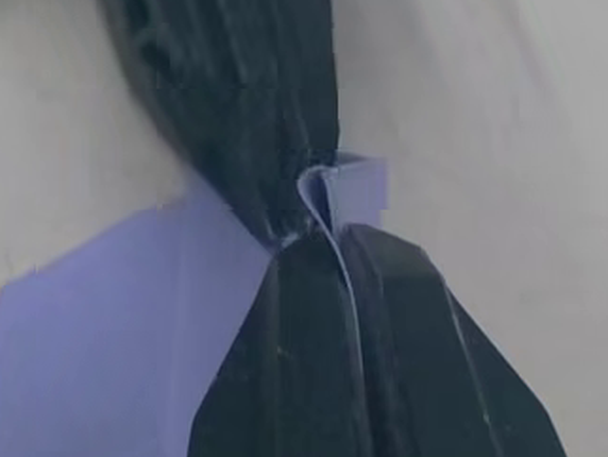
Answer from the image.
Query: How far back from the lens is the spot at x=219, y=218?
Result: 0.130m
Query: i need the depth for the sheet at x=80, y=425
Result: 0.113m
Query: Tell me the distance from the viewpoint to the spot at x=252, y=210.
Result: 0.125m
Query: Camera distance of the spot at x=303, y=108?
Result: 0.127m
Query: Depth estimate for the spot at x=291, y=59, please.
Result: 0.126m
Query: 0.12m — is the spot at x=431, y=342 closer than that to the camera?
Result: yep
